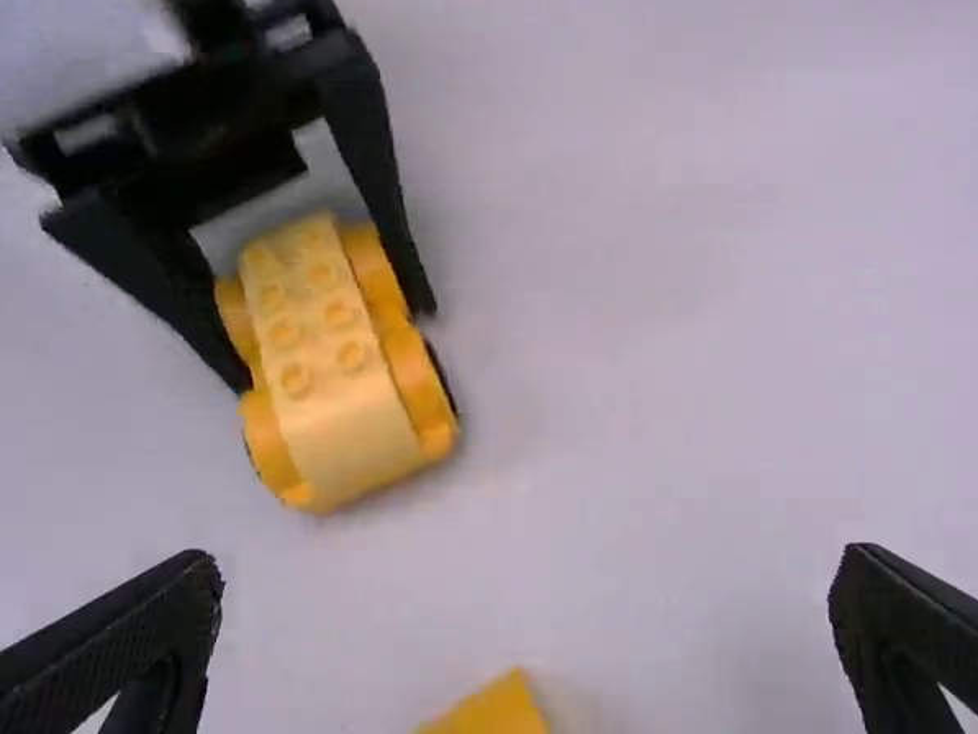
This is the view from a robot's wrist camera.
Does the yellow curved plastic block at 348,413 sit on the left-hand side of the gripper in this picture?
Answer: yep
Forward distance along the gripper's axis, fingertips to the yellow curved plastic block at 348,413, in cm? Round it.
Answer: The remaining forward travel before the fingers are even with the yellow curved plastic block at 348,413 is 7 cm.
